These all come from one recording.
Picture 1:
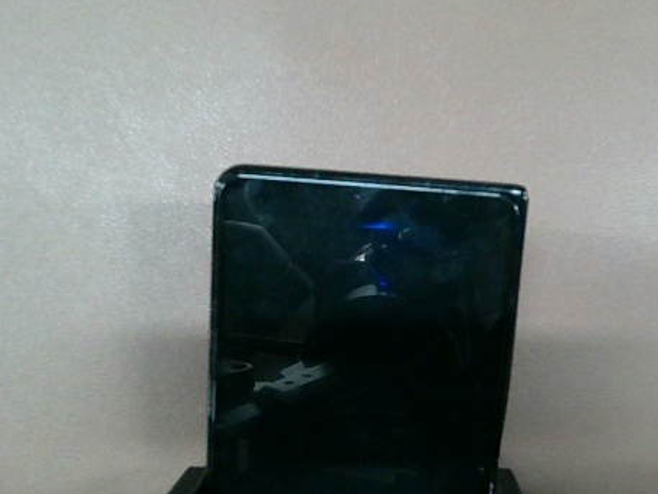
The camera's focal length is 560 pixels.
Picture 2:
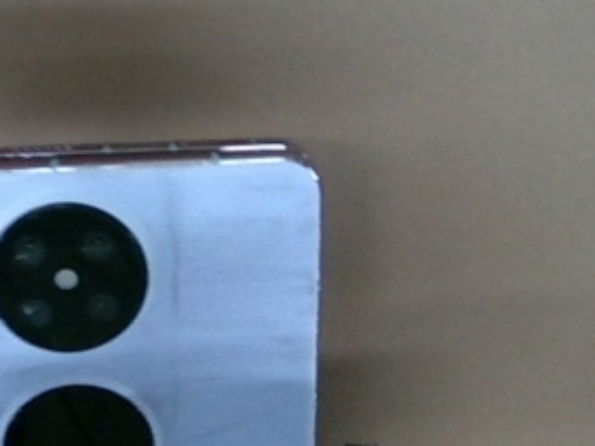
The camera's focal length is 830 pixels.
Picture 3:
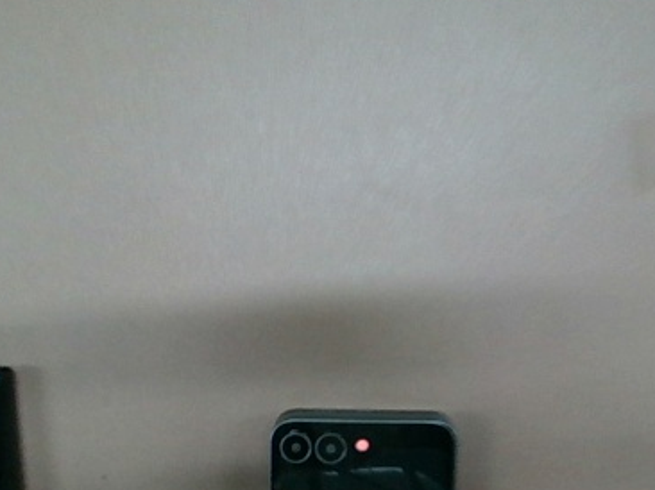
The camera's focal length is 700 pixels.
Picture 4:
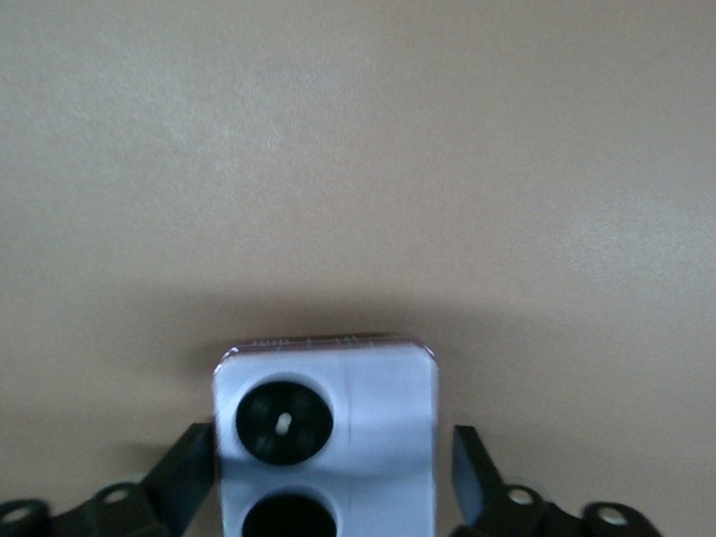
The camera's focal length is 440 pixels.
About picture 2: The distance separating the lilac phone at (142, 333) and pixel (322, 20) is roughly 74 mm.
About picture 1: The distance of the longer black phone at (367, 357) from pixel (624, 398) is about 97 mm.
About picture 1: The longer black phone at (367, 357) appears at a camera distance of 129 mm.
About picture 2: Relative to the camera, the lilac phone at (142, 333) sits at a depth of 168 mm.
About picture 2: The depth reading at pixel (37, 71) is 161 mm.
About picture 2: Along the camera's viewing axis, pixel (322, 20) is 171 mm out.
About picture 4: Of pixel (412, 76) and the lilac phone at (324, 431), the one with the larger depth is pixel (412, 76).
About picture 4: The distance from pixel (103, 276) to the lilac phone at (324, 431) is 92 mm.
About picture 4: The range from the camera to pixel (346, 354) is 137 mm.
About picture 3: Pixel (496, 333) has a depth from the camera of 270 mm.
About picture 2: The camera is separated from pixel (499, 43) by 182 mm.
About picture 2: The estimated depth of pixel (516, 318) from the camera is 206 mm.
